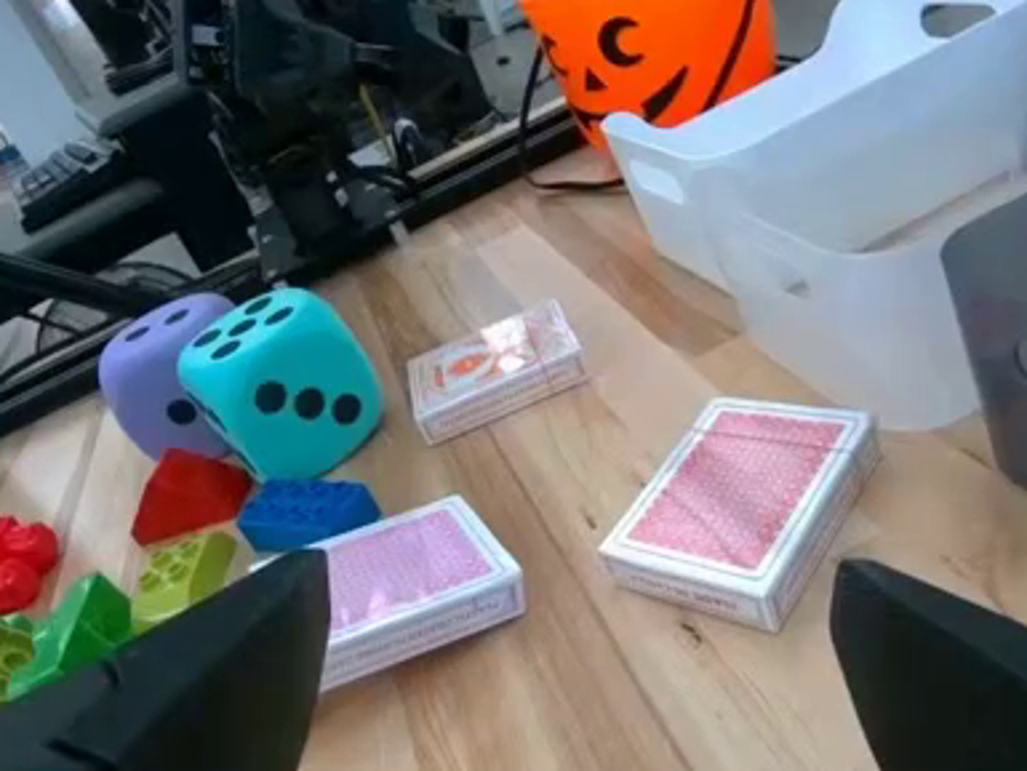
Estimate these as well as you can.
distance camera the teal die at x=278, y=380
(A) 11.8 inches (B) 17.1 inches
(B) 17.1 inches
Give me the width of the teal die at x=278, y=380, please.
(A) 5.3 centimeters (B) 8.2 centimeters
(B) 8.2 centimeters
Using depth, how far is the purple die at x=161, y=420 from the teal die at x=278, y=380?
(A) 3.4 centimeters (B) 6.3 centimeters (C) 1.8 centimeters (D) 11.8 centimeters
(D) 11.8 centimeters
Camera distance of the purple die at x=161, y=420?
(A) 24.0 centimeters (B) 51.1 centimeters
(B) 51.1 centimeters
